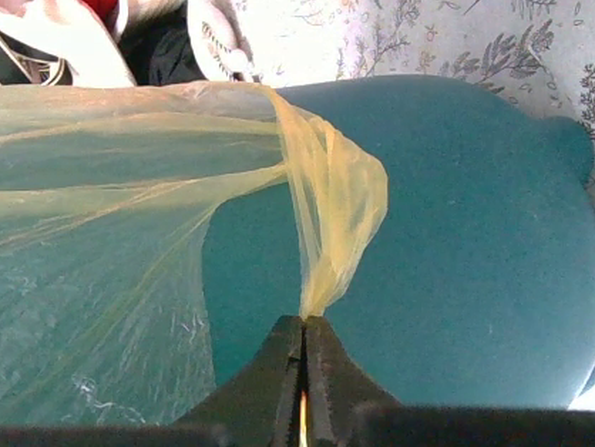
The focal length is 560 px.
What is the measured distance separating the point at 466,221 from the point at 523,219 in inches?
1.14

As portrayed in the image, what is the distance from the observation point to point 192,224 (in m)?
0.150

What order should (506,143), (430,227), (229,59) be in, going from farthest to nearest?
(229,59), (506,143), (430,227)

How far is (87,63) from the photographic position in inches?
24.47

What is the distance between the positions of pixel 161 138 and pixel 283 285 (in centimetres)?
5.5

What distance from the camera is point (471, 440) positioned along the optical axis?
1.25 inches

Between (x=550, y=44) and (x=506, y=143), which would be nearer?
(x=506, y=143)

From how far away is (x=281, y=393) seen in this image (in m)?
0.089

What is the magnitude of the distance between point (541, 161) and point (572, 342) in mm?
73

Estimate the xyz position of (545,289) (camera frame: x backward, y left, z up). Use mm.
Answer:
(-205, -93, -25)

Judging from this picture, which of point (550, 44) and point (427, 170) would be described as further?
point (550, 44)

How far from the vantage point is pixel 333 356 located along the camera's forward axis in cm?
10.7

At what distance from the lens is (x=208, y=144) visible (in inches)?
6.42

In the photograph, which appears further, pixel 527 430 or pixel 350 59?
pixel 350 59

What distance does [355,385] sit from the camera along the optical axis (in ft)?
0.299

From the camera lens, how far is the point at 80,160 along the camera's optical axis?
15.0 cm

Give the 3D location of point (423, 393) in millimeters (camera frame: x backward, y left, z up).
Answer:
(-170, -39, -53)

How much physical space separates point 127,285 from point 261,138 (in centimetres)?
6.0

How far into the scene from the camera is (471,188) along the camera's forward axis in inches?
7.86

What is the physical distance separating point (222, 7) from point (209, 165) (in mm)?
502

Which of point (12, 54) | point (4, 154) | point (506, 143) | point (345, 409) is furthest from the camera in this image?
point (12, 54)

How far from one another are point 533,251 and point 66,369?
163mm

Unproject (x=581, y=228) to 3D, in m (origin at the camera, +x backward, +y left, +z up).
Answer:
(-0.225, -0.116, -0.002)
